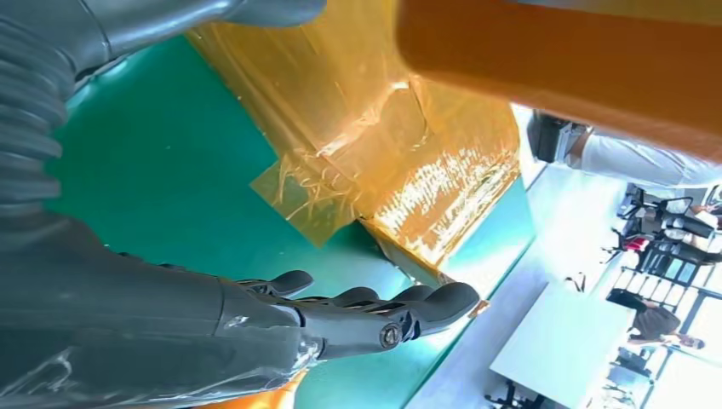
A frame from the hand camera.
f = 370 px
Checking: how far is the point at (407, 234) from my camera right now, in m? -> 0.40 m
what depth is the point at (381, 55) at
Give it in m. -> 0.31 m
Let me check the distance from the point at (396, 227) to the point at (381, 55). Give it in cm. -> 17 cm
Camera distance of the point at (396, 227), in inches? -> 15 in
